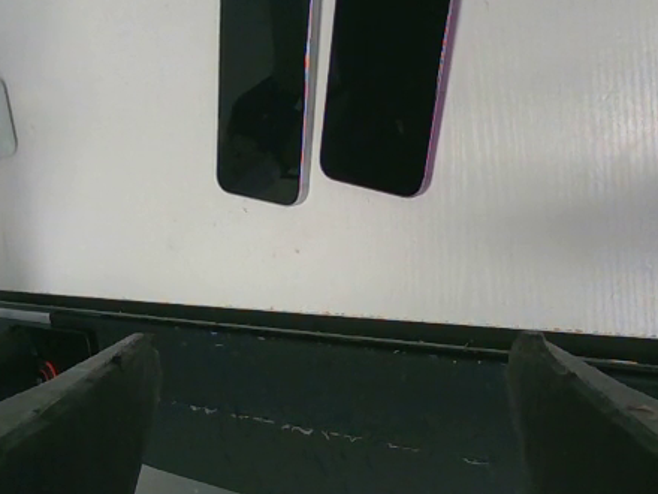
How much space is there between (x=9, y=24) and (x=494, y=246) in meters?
0.45

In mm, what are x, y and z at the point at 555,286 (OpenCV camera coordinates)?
(117, 21, 329)

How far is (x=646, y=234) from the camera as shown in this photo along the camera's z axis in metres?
0.30

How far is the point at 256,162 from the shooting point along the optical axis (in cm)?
41.7

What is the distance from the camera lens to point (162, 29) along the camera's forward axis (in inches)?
17.69

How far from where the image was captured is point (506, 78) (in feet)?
1.07

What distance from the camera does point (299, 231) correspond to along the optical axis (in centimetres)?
41.4

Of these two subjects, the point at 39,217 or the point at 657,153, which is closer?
the point at 657,153

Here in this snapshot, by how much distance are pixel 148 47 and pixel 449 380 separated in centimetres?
30.7

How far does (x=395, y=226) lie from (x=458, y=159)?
55 mm

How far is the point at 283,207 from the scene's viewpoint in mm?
418

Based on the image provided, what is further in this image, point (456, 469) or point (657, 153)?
point (456, 469)

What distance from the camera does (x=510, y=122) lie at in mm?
327

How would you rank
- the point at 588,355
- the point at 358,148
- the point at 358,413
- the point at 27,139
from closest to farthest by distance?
the point at 588,355 < the point at 358,148 < the point at 358,413 < the point at 27,139

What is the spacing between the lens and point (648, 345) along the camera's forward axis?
0.31 metres

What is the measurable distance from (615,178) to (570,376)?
0.22m

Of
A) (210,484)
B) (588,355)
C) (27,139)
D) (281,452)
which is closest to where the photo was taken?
(588,355)

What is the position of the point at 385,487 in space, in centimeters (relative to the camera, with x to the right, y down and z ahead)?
(3.6, 15.5, 41.1)

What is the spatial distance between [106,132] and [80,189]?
61 mm

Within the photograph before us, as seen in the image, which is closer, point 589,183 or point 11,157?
point 589,183

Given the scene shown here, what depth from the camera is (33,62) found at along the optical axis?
0.54 metres

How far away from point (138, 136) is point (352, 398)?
0.25 m

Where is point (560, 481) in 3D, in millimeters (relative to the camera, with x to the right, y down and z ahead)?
(41, 42, 113)
